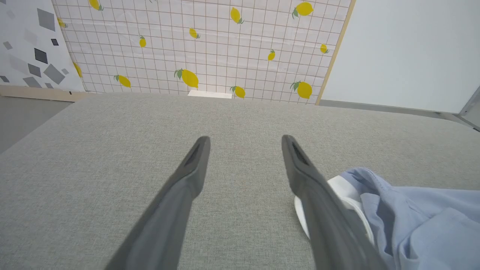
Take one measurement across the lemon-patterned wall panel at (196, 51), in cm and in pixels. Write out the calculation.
Real size ≈ 125.5 cm
Edges: (69, 51), (334, 51)
Size in pixels = 334 − 69 = 265 px
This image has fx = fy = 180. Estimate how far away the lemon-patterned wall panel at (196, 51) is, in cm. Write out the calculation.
Depth = focal length × real size ÷ size in pixels = 180 × 125.5 ÷ 265 = 85.2 cm
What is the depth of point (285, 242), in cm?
18.7
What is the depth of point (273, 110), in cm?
41.1
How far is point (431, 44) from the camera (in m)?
0.950
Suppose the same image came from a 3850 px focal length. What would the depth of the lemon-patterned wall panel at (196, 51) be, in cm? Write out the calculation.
Depth = focal length × real size ÷ size in pixels = 3850 × 125.5 ÷ 265 = 1823.3 cm
